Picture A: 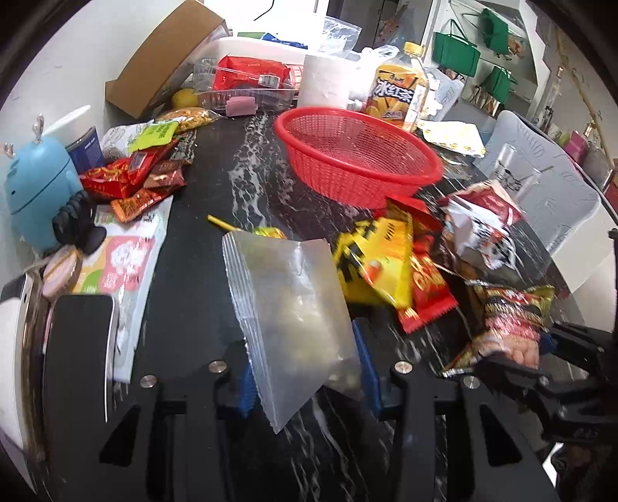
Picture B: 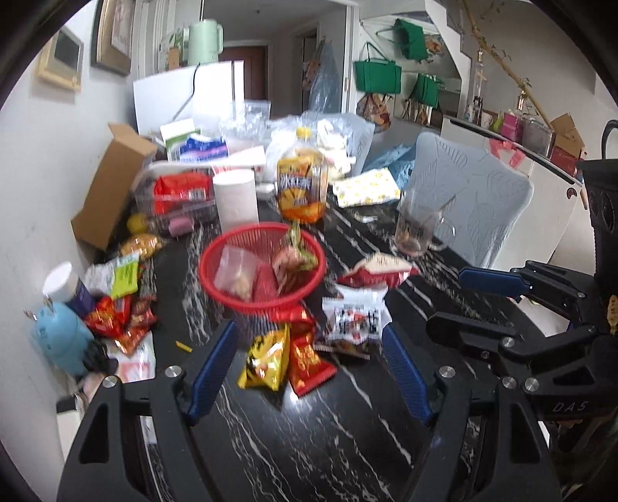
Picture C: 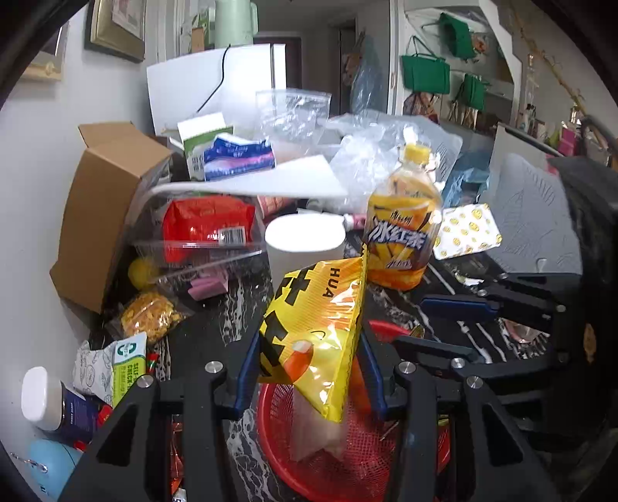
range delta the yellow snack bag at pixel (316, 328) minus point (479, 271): -0.262 meters
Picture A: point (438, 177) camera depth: 0.181 meters
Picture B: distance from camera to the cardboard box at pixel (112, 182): 0.326 meters
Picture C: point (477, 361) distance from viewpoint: 0.089 meters
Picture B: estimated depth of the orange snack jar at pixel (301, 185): 0.448 meters
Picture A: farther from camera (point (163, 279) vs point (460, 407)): point (163, 279)
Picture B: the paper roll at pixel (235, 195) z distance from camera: 0.378 meters
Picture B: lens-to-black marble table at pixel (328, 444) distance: 0.190 meters
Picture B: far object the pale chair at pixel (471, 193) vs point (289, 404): the pale chair at pixel (471, 193)
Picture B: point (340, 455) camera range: 0.180 meters
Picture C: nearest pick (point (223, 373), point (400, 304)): point (223, 373)
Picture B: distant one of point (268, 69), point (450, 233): point (268, 69)
